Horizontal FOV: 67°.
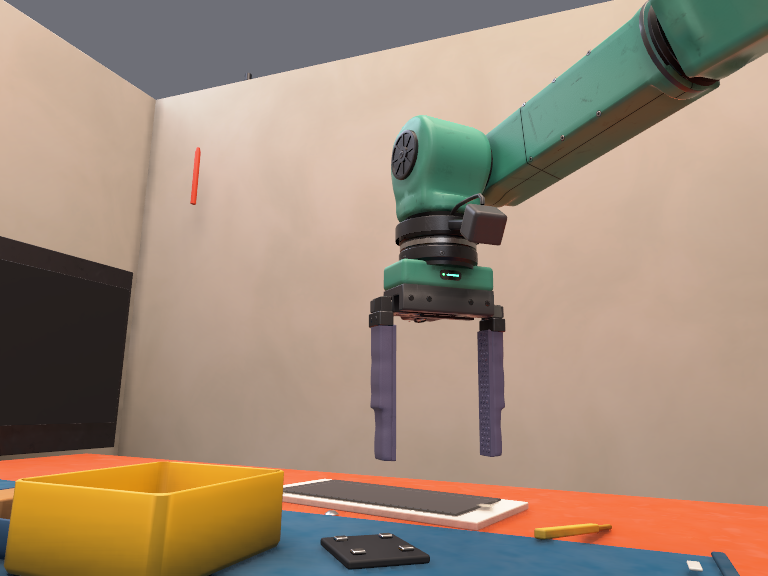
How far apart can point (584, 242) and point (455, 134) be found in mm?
1123

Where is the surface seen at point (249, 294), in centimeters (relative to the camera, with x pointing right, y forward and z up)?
(-42.7, 185.2, -2.1)

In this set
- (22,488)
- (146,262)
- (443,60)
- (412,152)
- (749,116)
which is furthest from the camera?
(146,262)

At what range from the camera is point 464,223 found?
1.325 ft

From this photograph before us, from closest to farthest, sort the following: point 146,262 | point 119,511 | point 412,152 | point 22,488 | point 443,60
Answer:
point 119,511 → point 22,488 → point 412,152 → point 443,60 → point 146,262

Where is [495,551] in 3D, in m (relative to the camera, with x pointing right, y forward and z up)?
(0.084, 0.440, -0.199)

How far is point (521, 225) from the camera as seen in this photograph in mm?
1561

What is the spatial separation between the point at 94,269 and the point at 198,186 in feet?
2.26

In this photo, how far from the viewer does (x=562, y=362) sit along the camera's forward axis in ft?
4.78

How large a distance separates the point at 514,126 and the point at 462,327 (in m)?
1.14

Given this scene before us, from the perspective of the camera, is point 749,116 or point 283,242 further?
point 283,242

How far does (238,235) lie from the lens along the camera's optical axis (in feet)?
6.28

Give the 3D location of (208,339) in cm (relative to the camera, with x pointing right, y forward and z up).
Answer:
(-56.6, 188.0, -16.6)

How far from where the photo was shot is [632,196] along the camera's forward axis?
1.47 m

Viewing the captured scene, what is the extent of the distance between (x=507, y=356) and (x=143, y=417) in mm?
1211

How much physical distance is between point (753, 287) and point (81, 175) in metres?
1.91

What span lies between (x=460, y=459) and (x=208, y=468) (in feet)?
3.70

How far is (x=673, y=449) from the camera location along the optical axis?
1329 mm

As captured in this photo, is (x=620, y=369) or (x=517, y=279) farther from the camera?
(x=517, y=279)

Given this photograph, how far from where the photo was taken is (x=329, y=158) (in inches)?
72.20

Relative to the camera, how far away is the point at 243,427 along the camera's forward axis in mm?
1769

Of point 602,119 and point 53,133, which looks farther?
point 53,133

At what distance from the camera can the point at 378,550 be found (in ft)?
1.35
